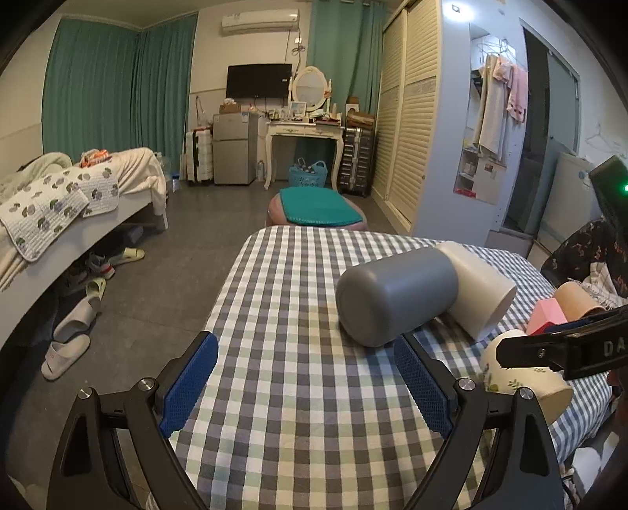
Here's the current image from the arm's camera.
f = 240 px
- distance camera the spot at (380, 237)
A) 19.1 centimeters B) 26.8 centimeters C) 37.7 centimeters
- C
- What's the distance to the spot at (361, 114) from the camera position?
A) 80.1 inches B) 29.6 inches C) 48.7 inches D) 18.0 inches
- A
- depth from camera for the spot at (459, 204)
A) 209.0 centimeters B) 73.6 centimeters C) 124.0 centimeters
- C
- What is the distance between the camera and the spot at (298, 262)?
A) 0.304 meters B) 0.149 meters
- A
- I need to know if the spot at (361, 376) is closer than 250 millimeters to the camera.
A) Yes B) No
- A
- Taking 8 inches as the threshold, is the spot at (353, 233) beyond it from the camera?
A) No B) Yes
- B
